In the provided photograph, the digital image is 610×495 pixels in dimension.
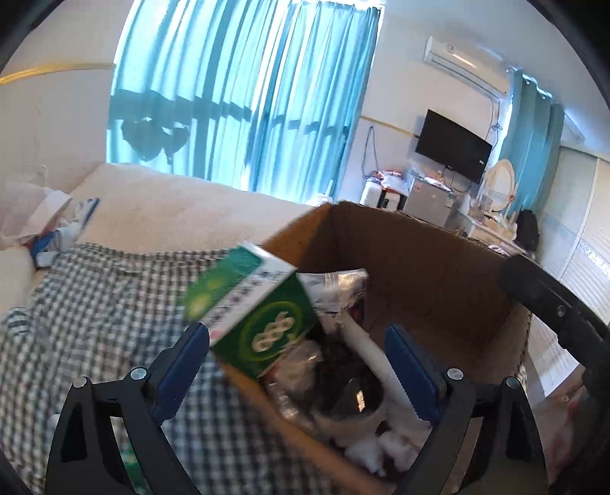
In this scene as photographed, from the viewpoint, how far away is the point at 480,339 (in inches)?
8.60

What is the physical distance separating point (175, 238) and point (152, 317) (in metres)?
0.173

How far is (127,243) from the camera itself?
0.394m

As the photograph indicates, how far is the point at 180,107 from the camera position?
3.096 ft

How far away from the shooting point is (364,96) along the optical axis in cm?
158.0

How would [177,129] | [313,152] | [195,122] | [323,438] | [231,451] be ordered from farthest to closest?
1. [313,152]
2. [195,122]
3. [177,129]
4. [231,451]
5. [323,438]

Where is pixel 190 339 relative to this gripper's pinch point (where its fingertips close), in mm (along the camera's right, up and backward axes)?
(-43, 2, 44)

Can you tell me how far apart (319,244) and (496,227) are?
6.796ft

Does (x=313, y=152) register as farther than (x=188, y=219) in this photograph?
Yes

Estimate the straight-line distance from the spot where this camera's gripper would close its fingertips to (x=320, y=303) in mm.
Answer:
89

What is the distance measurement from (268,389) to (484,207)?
2302 millimetres

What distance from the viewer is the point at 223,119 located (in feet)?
4.815

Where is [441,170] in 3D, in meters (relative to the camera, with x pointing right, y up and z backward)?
(1.299, 0.805, -1.681)

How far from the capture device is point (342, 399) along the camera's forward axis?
17.7 centimetres

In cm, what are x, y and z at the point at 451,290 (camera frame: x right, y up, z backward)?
(18.3, -3.4, -23.0)

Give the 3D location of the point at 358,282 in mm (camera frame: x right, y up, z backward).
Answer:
(64, -22, -233)

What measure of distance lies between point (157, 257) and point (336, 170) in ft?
6.442

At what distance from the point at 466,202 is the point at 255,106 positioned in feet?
6.837

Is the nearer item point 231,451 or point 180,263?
point 231,451

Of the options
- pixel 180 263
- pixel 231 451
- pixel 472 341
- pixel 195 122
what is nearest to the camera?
pixel 231 451

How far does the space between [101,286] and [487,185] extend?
252.5cm

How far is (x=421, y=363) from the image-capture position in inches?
2.82

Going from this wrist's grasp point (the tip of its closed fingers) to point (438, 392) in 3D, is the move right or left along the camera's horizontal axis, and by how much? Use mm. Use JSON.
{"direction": "right", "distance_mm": 48}

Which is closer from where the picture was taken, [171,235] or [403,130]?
[171,235]

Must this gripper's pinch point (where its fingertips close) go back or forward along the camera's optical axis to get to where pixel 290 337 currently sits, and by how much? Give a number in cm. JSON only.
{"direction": "forward", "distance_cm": 7.5}

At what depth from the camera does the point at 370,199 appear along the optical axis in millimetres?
1655

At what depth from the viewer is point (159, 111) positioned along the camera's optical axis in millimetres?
835
